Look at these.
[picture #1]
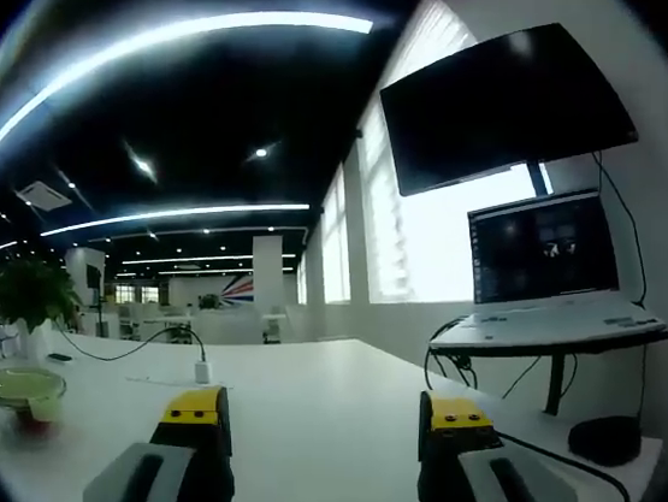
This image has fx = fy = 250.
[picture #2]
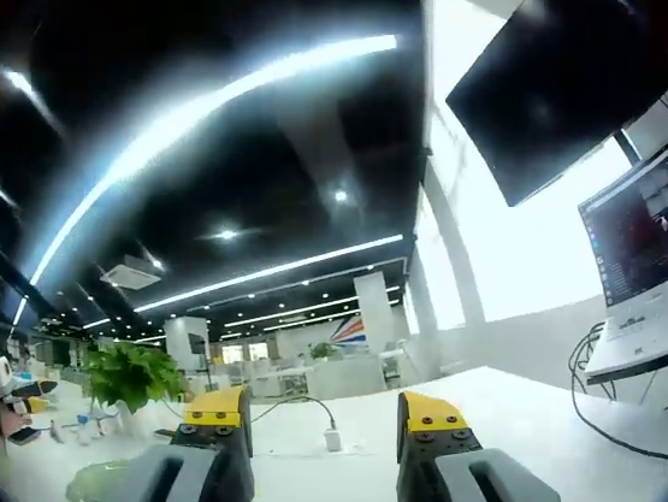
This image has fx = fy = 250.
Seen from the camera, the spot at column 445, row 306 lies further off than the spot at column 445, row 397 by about 2551mm.
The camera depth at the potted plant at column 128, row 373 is 495mm.
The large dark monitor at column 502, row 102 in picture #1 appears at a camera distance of 413mm.
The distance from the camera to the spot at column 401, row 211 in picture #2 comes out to 3702mm.
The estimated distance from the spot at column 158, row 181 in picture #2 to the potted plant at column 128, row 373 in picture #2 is 2480mm.
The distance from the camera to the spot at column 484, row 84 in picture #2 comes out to 444mm.
